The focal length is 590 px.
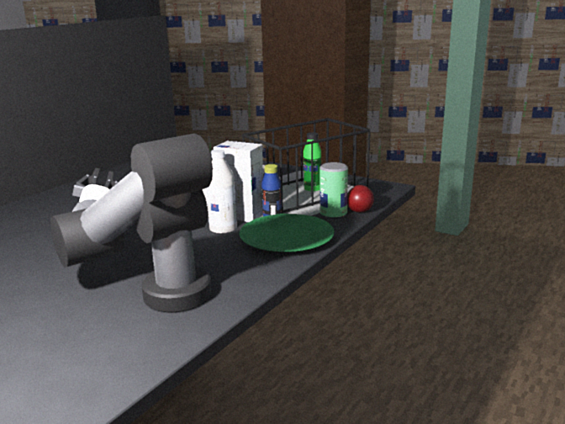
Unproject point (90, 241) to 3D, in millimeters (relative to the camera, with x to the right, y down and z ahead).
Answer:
(-337, 51, 1017)

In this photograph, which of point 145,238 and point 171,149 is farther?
point 145,238

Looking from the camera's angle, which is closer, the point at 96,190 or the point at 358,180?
the point at 96,190

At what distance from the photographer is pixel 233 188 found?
52.12 inches

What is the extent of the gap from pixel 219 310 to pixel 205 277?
7.3 centimetres

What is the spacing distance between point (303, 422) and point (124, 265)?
1145 mm

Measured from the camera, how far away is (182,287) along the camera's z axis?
103.2 centimetres

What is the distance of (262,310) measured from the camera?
1.05m

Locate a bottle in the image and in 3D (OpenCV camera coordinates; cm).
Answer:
(308, 163), at (6.8, -12.9, 156.4)

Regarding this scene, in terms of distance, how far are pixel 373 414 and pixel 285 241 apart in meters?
1.10

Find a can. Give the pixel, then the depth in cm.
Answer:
[333,189], 137.6 cm

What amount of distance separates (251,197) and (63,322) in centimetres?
53.0

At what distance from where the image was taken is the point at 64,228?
3.274ft

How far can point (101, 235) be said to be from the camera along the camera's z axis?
1011 millimetres

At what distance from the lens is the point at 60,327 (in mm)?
982

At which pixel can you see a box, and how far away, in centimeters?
[245, 177], 135.6 centimeters

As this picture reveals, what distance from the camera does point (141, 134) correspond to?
6.311 feet

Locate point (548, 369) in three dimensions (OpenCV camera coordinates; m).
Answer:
(1.042, 0.617, 2.318)

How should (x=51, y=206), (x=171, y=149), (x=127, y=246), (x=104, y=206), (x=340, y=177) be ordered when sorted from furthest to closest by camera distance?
1. (x=51, y=206)
2. (x=340, y=177)
3. (x=127, y=246)
4. (x=104, y=206)
5. (x=171, y=149)

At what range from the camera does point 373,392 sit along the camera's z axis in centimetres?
220.9
